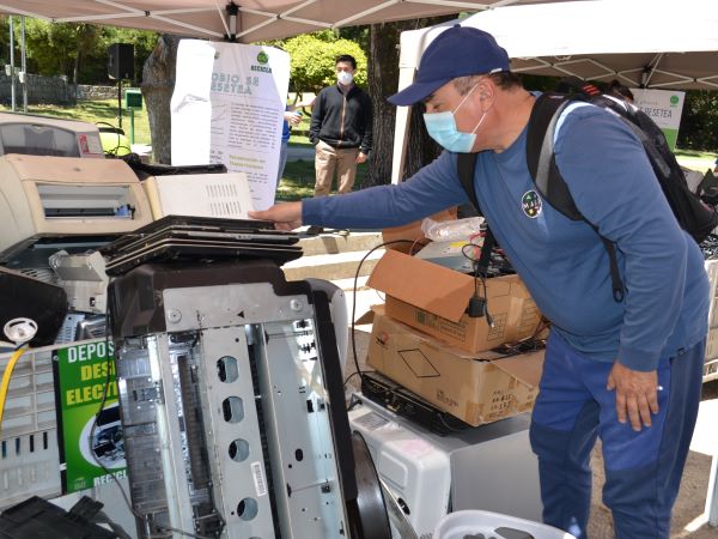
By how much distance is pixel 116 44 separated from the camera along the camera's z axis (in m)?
6.35

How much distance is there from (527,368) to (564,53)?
3.52 metres

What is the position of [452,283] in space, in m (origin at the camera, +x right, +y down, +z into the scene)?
(0.36, 0.05, 2.84)

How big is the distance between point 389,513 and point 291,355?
62 centimetres

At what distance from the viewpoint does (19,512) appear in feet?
5.37

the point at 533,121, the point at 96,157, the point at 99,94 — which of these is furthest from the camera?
the point at 99,94

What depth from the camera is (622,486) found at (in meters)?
2.04

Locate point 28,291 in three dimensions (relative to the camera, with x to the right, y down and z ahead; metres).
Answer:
(-0.92, 0.06, 2.11)

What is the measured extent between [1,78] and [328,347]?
26.3 m

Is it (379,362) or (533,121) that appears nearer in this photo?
(533,121)

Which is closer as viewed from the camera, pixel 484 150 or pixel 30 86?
pixel 484 150

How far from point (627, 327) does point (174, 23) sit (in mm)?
4159

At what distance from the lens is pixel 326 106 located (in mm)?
8047

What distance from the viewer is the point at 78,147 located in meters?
2.98

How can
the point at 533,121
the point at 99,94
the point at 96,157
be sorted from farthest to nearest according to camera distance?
the point at 99,94 → the point at 96,157 → the point at 533,121

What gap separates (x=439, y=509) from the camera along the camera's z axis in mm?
2600

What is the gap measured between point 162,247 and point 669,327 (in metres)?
1.24

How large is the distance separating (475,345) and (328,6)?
2.68 metres

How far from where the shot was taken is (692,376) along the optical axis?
2085 mm

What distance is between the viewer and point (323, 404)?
1.74m

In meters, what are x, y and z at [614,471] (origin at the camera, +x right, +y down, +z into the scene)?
(0.71, 0.56, 2.04)

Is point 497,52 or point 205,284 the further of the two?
point 497,52

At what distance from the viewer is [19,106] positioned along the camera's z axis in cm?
2180
